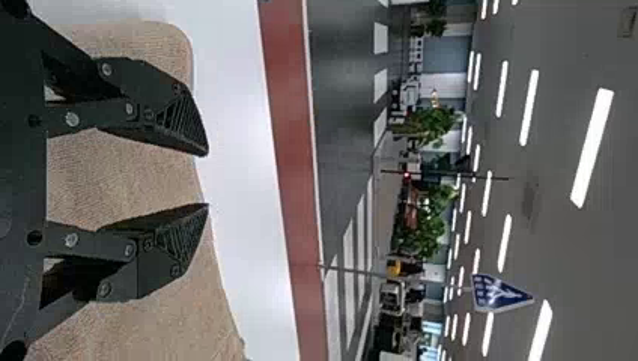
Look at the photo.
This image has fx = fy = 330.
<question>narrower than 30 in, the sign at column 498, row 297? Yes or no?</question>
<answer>Yes.</answer>
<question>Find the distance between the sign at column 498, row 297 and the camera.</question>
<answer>Estimated at 112.4 in.</answer>
